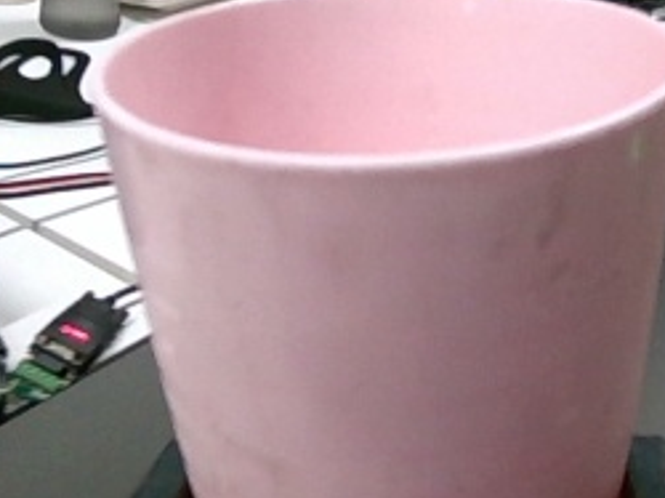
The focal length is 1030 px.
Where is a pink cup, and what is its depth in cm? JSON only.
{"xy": [397, 195], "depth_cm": 9.1}
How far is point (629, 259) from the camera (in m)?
0.11
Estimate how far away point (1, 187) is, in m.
0.76
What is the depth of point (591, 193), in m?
0.10
